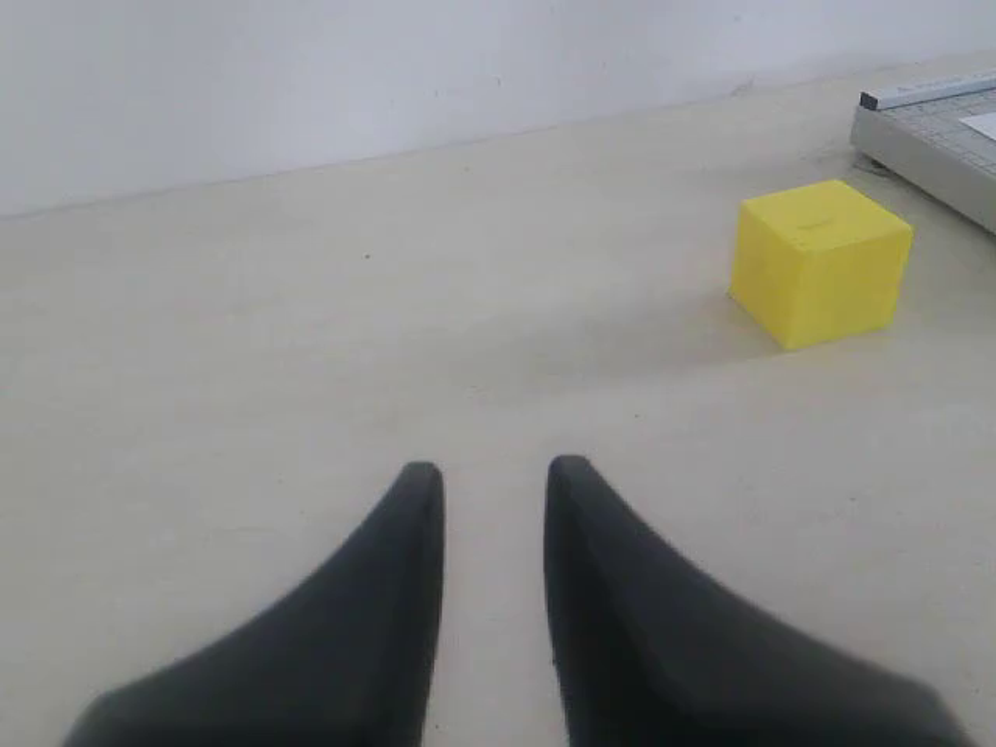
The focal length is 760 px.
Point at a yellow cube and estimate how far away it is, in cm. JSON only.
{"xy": [820, 249], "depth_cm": 37.2}
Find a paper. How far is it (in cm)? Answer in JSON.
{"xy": [984, 123], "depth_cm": 51.9}
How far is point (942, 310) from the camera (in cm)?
41.8
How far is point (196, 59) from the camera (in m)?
0.579
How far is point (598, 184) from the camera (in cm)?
57.5
